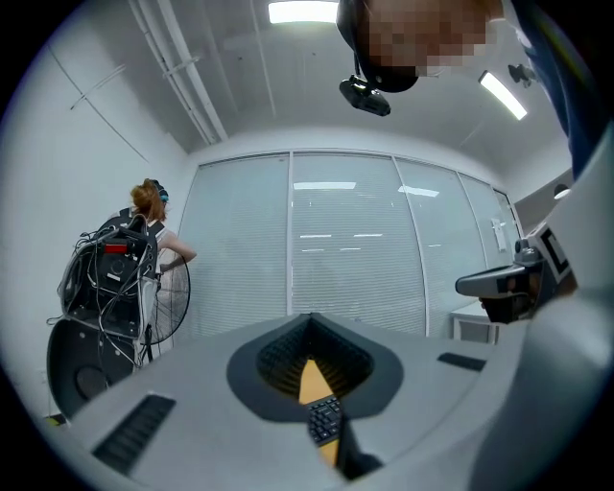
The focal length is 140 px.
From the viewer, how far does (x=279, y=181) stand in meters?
1.18

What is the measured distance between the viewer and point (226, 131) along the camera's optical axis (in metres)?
1.30

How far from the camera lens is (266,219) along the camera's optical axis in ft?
3.65

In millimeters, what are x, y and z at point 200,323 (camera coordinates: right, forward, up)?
(-861, 912, -629)

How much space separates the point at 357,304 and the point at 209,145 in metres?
2.16

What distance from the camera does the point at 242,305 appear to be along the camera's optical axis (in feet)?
3.17

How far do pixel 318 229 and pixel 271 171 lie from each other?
2.297 feet

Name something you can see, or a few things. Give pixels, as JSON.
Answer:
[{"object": "backpack rig", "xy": [135, 260]}, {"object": "keyboard", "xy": [325, 419]}]

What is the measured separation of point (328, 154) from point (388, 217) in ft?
2.61

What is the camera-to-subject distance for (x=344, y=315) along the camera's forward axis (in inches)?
37.13

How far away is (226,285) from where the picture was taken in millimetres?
1000

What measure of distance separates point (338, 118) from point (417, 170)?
1.07 meters

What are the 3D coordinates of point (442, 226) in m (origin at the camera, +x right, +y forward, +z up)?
(1.277, 1.078, 0.172)

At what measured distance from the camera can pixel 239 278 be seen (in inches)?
39.95

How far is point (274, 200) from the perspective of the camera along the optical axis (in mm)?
1145

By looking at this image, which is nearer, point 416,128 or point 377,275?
point 377,275
